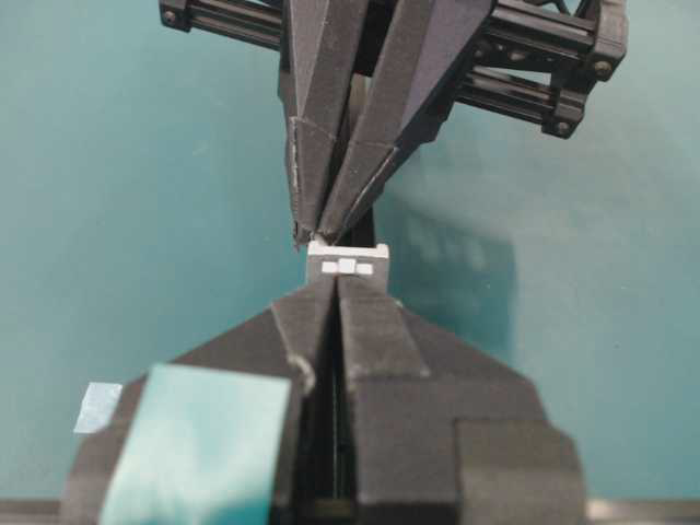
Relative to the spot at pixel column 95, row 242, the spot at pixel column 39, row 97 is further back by 6 centimetres.
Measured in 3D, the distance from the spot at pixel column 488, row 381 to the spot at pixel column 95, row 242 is 19 centimetres.
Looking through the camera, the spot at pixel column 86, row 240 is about 25 centimetres away.
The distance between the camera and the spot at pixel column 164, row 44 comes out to 35 centimetres.
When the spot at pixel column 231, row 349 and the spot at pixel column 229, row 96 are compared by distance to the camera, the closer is the spot at pixel column 231, row 349.
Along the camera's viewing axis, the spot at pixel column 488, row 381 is 9 centimetres out.
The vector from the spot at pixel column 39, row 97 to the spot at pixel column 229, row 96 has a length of 8 centimetres.
